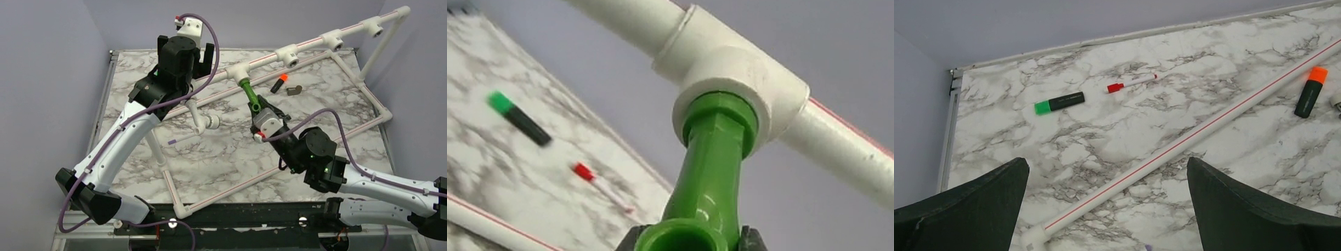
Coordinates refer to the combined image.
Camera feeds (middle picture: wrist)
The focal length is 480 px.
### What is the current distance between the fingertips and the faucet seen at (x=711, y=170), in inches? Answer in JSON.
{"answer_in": 0.9}

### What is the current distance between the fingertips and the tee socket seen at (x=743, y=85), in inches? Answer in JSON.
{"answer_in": 2.3}

